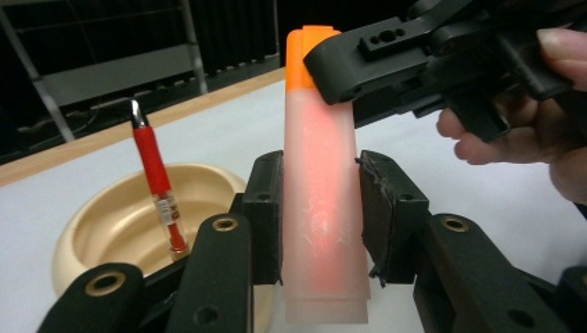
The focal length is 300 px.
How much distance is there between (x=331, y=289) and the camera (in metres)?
0.08

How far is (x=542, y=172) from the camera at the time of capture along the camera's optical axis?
1.063ft

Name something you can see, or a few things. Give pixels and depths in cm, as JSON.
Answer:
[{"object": "highlighter", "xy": [321, 208], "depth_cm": 8.5}]

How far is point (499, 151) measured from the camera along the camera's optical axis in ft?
0.47

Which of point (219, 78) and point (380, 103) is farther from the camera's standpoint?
point (219, 78)

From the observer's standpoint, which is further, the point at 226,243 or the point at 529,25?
the point at 529,25

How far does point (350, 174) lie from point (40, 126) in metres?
2.17

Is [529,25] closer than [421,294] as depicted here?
No

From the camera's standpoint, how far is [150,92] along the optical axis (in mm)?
2055

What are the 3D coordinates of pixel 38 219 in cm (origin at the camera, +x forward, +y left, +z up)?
(29.0, 24.8, -5.1)

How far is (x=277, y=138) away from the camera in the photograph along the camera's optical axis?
0.40 m

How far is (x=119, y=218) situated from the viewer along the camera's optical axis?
0.586ft

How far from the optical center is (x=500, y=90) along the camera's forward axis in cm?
15.2

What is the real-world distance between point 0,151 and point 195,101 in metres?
1.44

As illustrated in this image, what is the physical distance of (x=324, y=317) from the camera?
0.08m

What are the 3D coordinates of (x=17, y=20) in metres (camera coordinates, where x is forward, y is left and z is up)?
(1.392, 1.282, 0.680)

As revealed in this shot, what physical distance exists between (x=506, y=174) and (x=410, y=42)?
293mm

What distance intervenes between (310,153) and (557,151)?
5.25 inches
